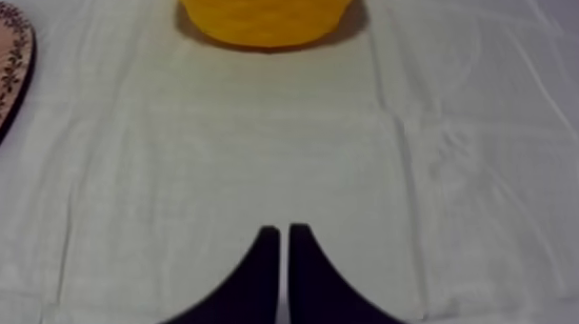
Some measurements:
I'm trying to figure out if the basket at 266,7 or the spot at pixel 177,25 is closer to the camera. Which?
I'd say the basket at 266,7.
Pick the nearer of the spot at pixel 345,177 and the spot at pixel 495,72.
The spot at pixel 345,177 is closer.
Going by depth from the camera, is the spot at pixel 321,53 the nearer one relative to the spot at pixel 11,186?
Nope
